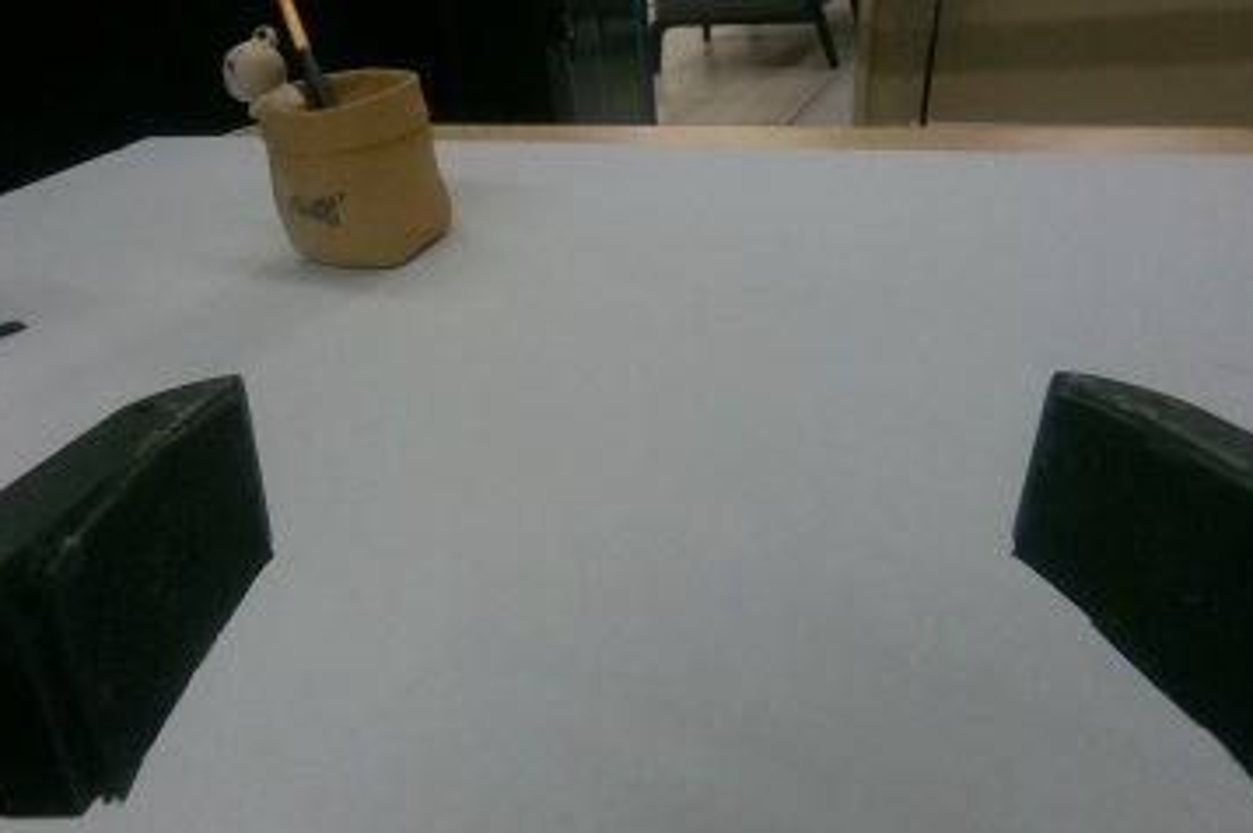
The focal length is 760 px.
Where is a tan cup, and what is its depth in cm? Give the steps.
Pixel: (355, 166)
Endpoints: (275, 191), (432, 153)
Span in pixels = √((432 − 275)² + (191 − 153)²) = 162 px
Actual span ≈ 7.7 cm
Distance from the camera = focal length × actual span / span in pixels = 760 × 7.7 / 162 = 36.1 cm
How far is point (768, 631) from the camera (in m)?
0.173
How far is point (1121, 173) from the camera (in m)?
0.338
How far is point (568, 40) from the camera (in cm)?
162.6
